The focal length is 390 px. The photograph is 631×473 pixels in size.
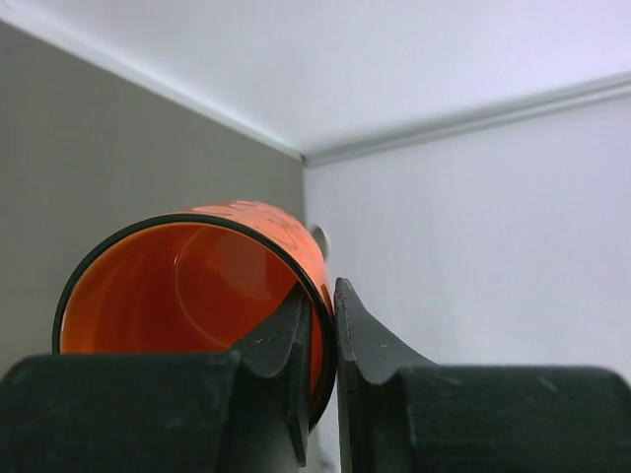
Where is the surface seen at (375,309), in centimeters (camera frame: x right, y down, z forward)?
(12.2, 16.3, 86.2)

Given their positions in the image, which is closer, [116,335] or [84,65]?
[116,335]

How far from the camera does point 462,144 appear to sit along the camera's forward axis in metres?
0.798

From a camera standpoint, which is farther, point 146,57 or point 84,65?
point 146,57

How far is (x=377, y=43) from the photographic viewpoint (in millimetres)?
529

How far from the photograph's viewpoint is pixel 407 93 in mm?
674

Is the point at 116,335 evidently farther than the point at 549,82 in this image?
No

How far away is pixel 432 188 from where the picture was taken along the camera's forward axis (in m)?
0.822

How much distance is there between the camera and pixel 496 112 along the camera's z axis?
0.757m

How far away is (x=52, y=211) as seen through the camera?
16.29 inches

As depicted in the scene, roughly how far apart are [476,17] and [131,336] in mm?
547

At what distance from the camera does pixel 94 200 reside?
0.456 m

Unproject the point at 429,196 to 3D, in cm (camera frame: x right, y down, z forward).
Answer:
(23.3, -8.7, 82.4)

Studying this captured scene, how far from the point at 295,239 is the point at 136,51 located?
48.5 cm

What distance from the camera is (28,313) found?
38.3cm

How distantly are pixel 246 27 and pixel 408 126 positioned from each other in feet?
1.460

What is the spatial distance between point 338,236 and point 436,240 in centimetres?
23.0
